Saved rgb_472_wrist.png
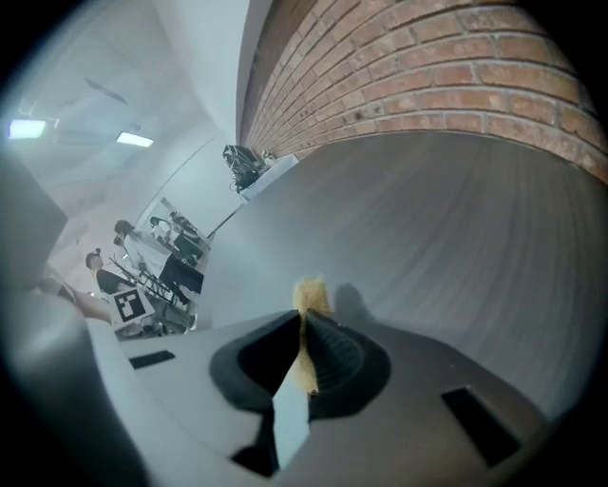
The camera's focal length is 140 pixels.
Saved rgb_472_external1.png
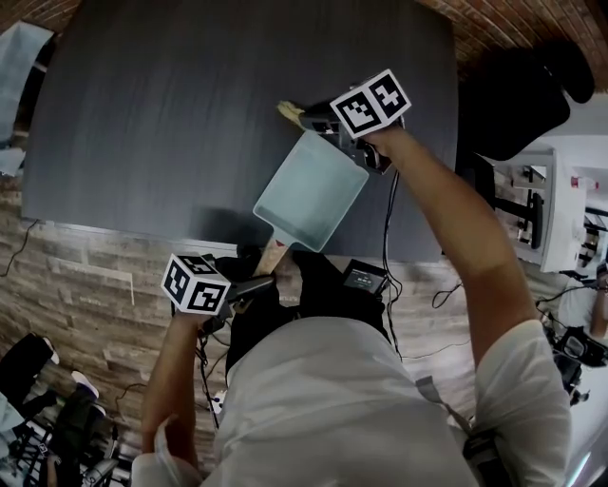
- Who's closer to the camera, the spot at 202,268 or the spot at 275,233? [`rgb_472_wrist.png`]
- The spot at 275,233 is closer to the camera.
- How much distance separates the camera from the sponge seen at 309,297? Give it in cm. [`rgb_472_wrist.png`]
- 12.6cm or so.
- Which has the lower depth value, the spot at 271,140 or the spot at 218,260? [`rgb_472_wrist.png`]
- Should be the spot at 218,260.
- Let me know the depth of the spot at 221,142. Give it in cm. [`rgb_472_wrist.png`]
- It's about 286.2cm away.
